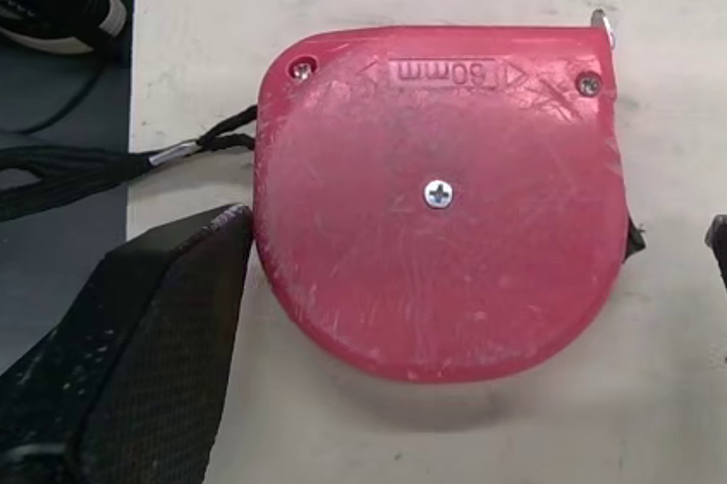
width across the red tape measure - 2.1 inches
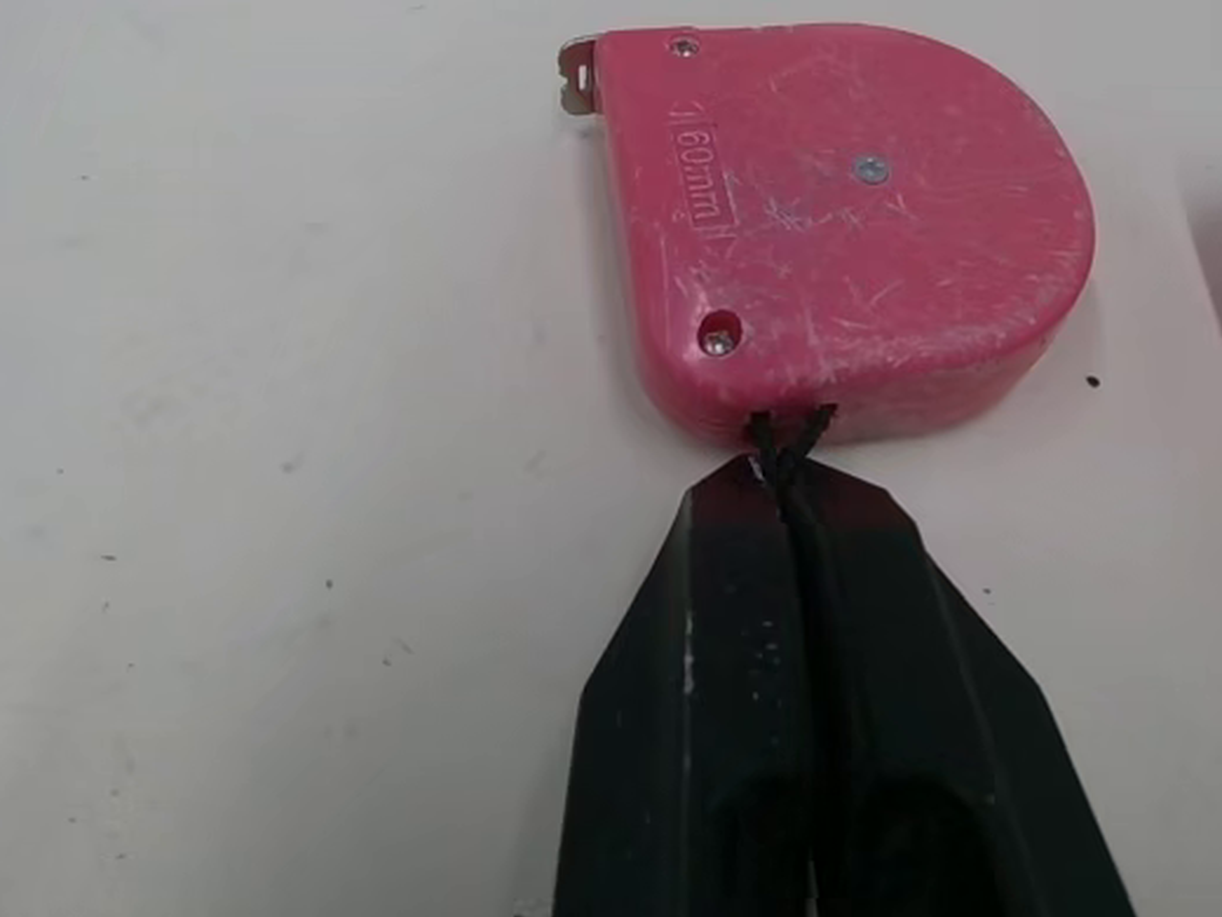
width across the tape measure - 2.1 inches
